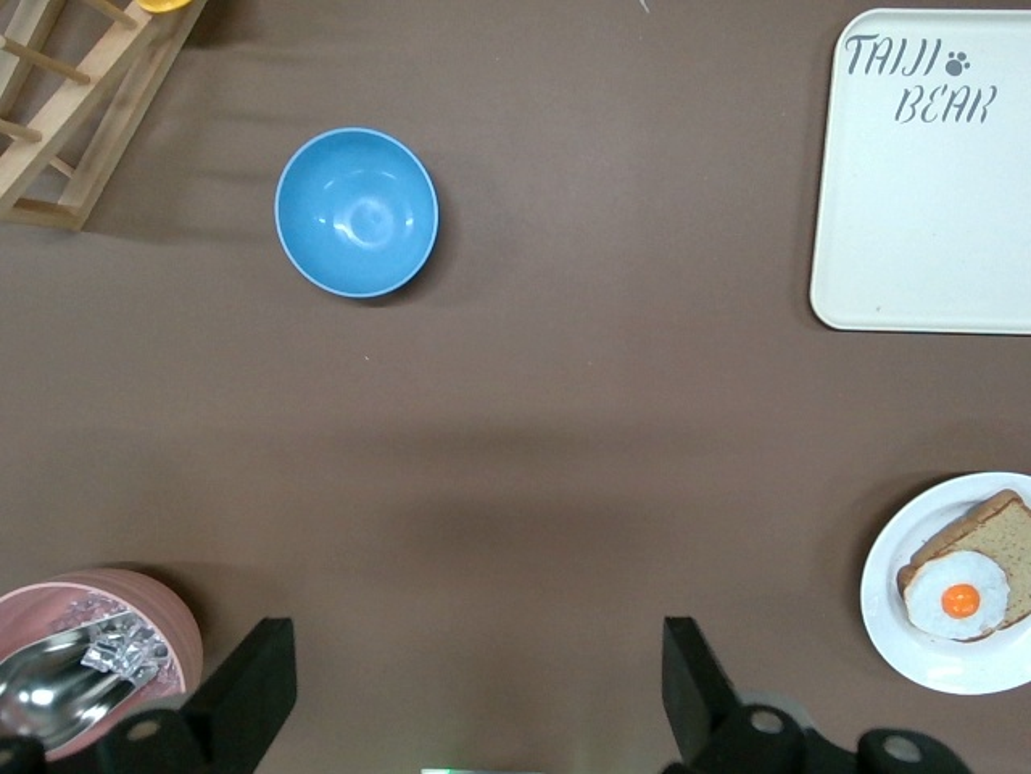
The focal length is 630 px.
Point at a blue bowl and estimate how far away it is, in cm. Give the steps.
Location: (356, 197)
Opposite edges: (356, 128), (356, 297)
Apparent size = 297 − 128 = 169 px
True size ≈ 13.6 cm
Distance = focal length × true size ÷ apparent size = 630 × 13.6 ÷ 169 = 50.7 cm
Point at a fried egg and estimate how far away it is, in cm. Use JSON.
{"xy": [957, 595], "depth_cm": 57.3}
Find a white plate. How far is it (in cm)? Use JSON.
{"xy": [989, 665], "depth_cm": 58.9}
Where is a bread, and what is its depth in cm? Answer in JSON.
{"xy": [993, 531], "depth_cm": 55.9}
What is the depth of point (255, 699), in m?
0.13
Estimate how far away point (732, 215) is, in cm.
55.3
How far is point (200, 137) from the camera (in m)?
0.55
